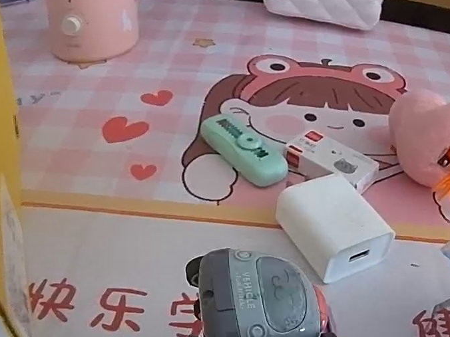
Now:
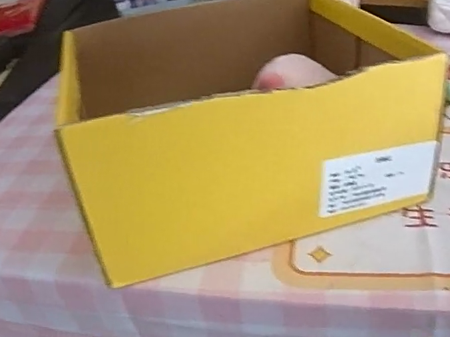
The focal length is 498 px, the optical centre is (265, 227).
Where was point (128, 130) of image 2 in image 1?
out of view
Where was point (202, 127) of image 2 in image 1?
out of view
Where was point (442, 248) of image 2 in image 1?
out of view
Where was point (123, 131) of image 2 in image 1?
out of view
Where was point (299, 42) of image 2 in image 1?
out of view
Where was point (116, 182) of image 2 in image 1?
out of view
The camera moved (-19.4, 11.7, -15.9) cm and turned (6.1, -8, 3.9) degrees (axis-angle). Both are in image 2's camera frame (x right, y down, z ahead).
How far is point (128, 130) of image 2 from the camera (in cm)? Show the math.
Same point in image 1: out of view, so can't triangulate
Estimated depth ≈ 25.0 cm
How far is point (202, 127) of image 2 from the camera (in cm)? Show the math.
Same point in image 1: out of view, so can't triangulate
Estimated depth ≈ 26.4 cm
